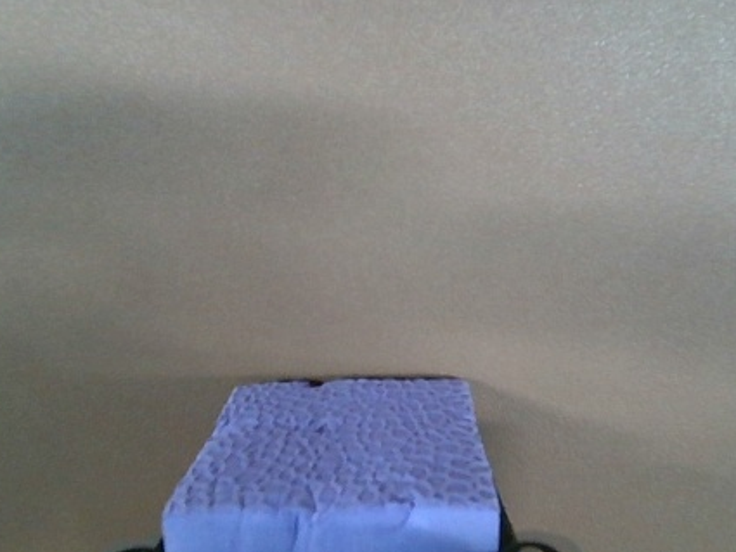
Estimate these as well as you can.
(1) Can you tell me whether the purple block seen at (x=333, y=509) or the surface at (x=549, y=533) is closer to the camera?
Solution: The purple block seen at (x=333, y=509).
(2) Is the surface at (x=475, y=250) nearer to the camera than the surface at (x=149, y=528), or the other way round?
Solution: The surface at (x=475, y=250).
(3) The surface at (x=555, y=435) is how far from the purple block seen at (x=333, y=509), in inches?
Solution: 3.3 inches.
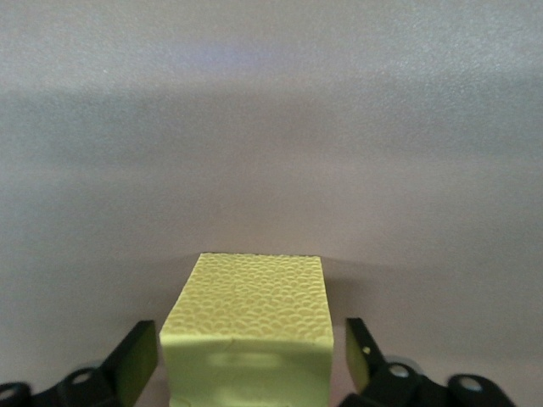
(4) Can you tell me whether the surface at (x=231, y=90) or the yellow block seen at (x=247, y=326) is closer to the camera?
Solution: The yellow block seen at (x=247, y=326).
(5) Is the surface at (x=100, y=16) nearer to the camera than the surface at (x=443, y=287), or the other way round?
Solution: The surface at (x=100, y=16).
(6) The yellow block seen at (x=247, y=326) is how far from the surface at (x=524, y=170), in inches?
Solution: 5.3 inches.
